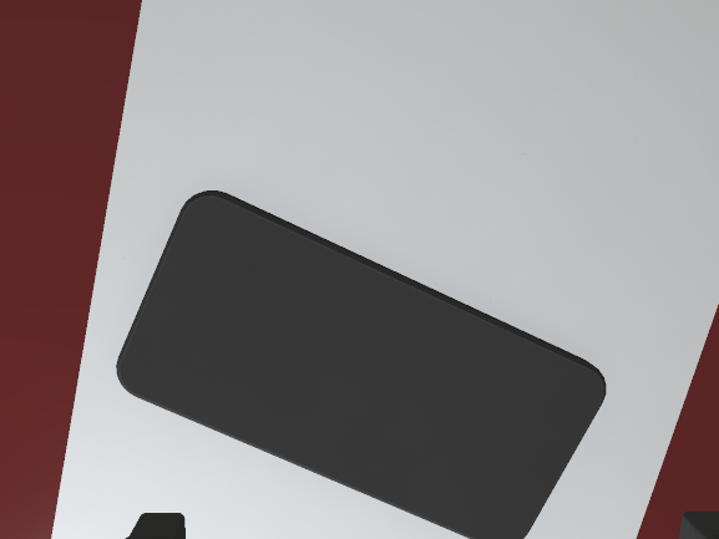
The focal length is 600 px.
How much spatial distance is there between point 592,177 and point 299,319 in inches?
4.36

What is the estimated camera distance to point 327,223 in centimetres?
20.5

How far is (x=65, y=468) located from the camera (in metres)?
0.216

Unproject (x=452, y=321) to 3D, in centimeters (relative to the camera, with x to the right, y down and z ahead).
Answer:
(3.2, 1.8, 20.4)

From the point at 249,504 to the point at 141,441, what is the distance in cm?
4.6

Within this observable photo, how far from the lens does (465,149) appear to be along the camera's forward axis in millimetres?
203

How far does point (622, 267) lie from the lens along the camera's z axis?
212mm

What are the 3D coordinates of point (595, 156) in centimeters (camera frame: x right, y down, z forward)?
(8.0, -3.8, 20.5)

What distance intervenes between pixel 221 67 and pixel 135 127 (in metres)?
0.035

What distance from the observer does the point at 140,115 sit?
19.6 cm

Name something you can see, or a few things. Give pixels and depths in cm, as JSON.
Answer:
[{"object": "phone", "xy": [357, 371], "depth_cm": 20.6}]

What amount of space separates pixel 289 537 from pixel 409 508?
0.048 metres

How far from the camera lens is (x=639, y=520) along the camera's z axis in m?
0.229

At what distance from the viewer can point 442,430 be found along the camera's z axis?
21.1 cm

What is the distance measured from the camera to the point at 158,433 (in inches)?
8.47
